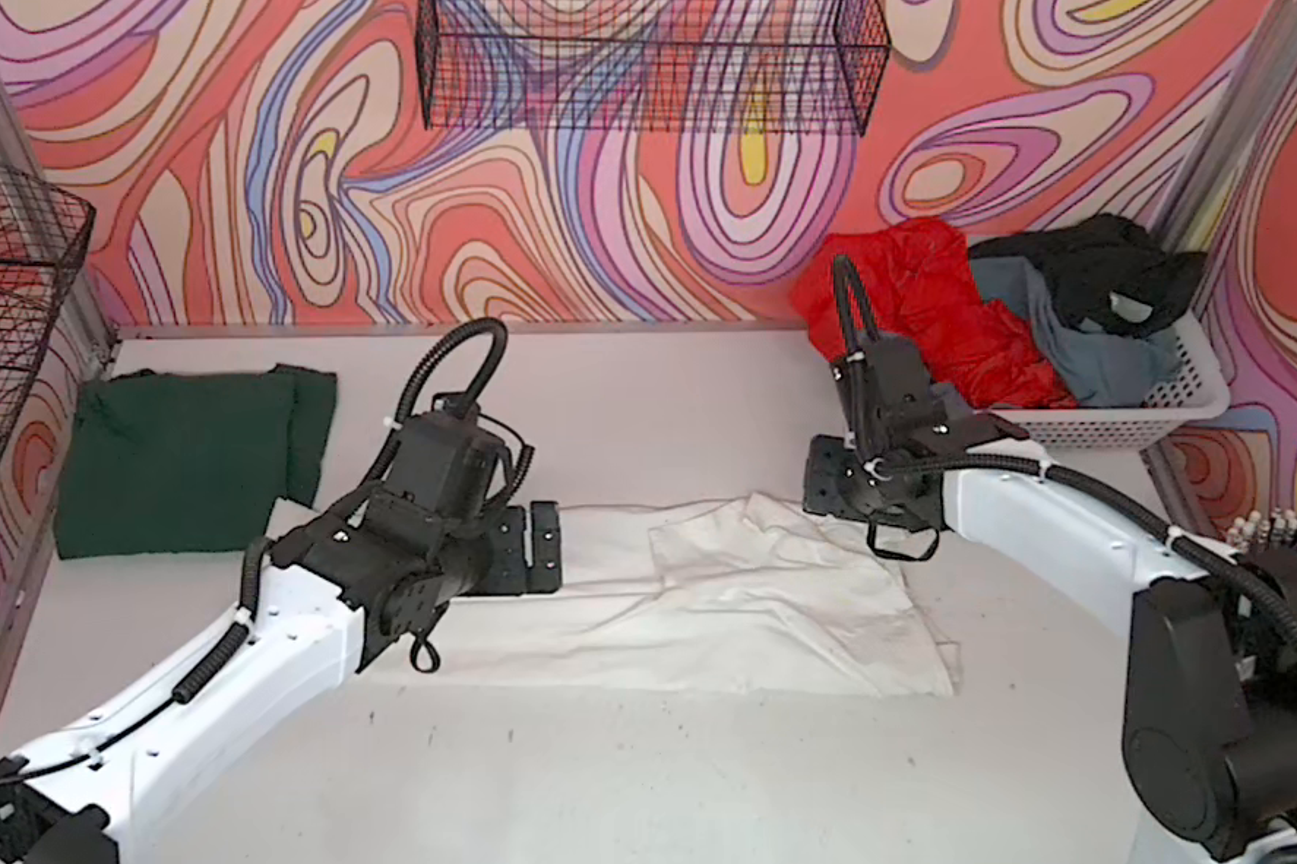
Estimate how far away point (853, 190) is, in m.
1.16
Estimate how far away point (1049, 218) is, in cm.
119.4
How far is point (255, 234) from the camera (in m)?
1.19
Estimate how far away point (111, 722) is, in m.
0.48
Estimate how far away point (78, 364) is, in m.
1.26
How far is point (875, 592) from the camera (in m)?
1.00
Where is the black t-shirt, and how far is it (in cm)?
(1112, 277), 113.5 cm
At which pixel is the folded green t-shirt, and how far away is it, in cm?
(138, 474), 108.7 cm
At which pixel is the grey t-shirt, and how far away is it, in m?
(1095, 366), 1.076 m
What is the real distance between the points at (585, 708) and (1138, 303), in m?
0.73
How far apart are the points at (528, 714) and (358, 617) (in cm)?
40.6
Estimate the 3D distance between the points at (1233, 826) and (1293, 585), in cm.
11.8
